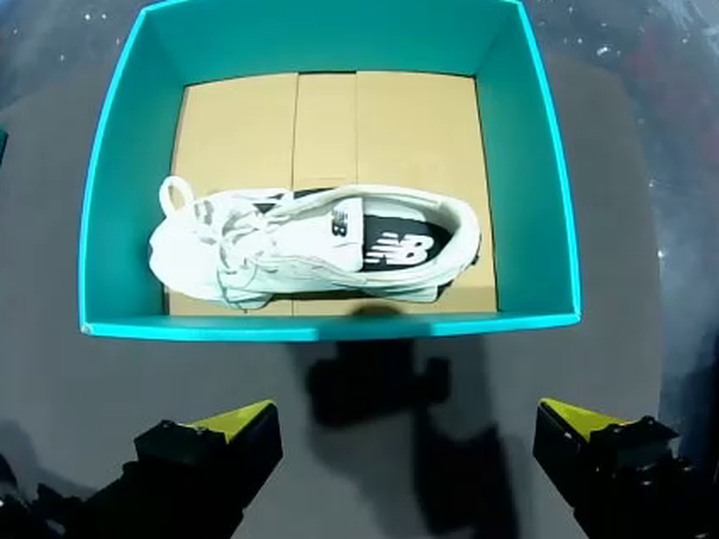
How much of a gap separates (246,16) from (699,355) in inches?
82.18

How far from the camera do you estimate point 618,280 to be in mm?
372

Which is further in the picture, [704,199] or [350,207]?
[704,199]

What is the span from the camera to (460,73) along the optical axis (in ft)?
1.220

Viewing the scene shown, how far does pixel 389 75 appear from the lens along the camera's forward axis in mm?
375

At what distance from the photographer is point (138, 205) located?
293mm

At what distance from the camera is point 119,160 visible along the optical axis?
25.3 cm

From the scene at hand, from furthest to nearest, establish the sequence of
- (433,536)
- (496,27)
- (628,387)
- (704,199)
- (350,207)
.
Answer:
(704,199) → (628,387) → (433,536) → (496,27) → (350,207)

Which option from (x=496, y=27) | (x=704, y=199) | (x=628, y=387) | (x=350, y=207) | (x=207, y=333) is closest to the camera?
(x=207, y=333)

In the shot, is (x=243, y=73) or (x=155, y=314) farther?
(x=243, y=73)

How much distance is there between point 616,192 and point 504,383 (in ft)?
0.984

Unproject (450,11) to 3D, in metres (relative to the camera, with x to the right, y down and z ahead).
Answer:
(0.078, -0.249, 0.271)

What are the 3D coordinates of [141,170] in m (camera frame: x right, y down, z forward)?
(-0.213, -0.095, 0.293)

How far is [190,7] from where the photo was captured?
0.244 m

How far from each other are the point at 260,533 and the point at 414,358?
0.906ft

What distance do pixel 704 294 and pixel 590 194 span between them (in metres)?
1.637

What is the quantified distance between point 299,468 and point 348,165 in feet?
1.053

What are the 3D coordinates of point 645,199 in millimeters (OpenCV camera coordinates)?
(403, -106, 388)

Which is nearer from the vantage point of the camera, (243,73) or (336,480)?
(336,480)

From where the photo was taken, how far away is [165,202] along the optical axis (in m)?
0.336

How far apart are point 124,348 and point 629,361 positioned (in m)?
0.620

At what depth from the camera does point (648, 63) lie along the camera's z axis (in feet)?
4.074

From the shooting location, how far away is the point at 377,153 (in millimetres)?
365
